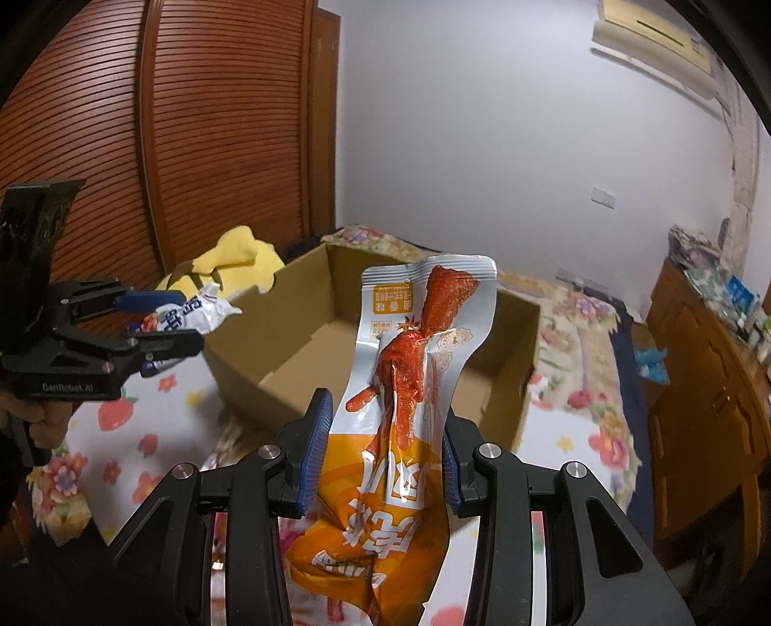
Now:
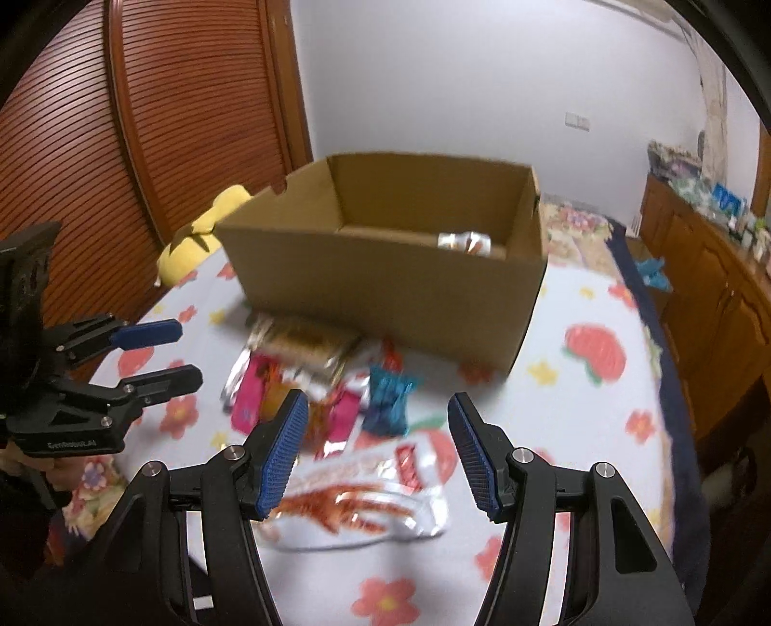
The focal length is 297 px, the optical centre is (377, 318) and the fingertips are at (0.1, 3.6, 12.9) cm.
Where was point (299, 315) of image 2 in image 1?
[269, 431]
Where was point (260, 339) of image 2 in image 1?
[228, 448]
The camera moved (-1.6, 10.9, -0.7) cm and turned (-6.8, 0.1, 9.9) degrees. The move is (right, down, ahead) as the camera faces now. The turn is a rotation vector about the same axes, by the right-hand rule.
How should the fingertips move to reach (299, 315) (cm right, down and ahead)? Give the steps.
Same point in image 1: (269, 431)
Lens distortion: too large to triangulate
Estimated depth ≈ 30.8 cm
Right of the camera ≈ -8.3 cm
Down from the camera ≈ -0.4 cm
From the fingertips = (right, down, depth) − fingertips = (-8.3, -0.4, 30.8) − (0.1, 3.6, 12.9) = (-8.4, -4.0, 17.9) cm
Between the fingers? no
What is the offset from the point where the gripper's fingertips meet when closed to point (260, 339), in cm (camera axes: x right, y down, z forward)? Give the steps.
Same point in image 1: (228, 448)
Lens distortion: too large to triangulate
Estimated depth ≈ 28.9 cm
Right of the camera ≈ -12.1 cm
Down from the camera ≈ 2.2 cm
From the fingertips = (right, down, depth) − fingertips = (-12.1, 2.2, 28.9) − (0.1, 3.6, 12.9) = (-12.2, -1.4, 16.0) cm
Between the fingers? no
